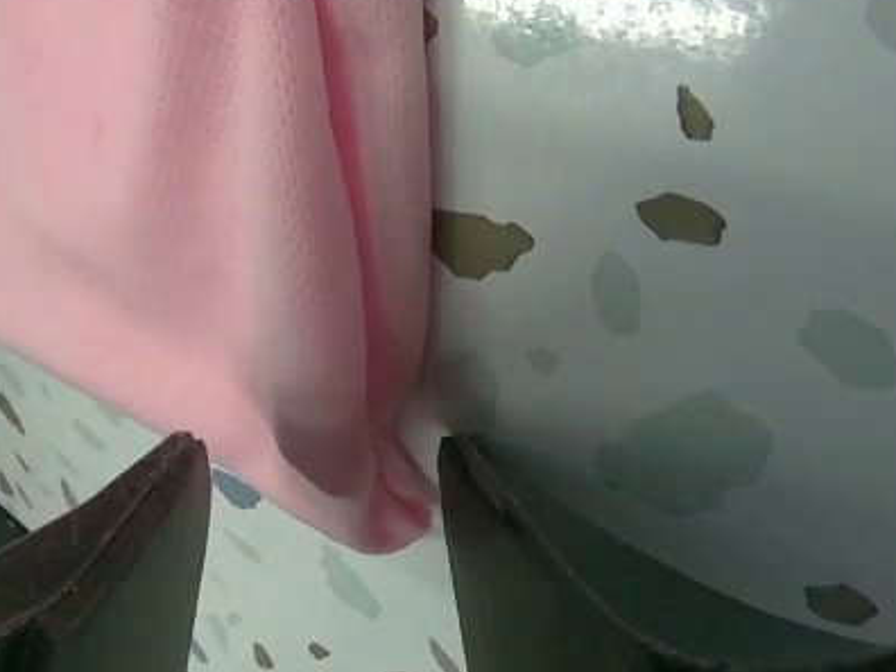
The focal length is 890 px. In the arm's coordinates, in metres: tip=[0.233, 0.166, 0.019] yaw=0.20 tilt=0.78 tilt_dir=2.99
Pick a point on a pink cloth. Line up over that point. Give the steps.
Pink cloth: pixel (80, 50)
Going straight down, the gripper lands at: (324, 449)
Error right in the image ≈ -0.058 m
Error up in the image ≈ 0.054 m
Image right, in the arm's axes = (cos(yaw), sin(yaw)) = (cos(0.20), sin(0.20)) = (0.980, 0.199)
Image up, in the arm's axes = (-sin(yaw), cos(yaw)) = (-0.199, 0.980)
Move = error right · image right + error up · image up = -0.058 · (0.980, 0.199) + 0.054 · (-0.199, 0.980) = (-0.068, 0.041) m
Target = tip + move = (0.233, 0.166) + (-0.068, 0.041) = (0.165, 0.207) m
Length of the move = √((-0.068)² + 0.041²) = 0.079 m
Lined up to begin with (within 0.02 m)? 0.079 ≥ 0.02, so no
